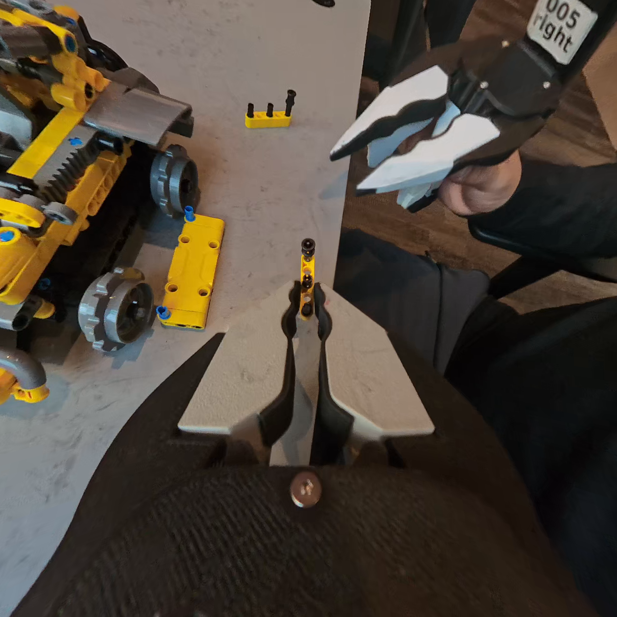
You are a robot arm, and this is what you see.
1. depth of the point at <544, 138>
roughly 1.824 metres
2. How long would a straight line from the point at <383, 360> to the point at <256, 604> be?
roughly 0.062 metres
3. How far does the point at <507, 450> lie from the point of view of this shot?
roughly 0.194 metres
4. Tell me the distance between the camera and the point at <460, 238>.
roughly 1.250 metres
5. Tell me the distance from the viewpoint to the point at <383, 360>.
roughly 0.084 metres
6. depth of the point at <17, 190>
roughly 0.087 metres
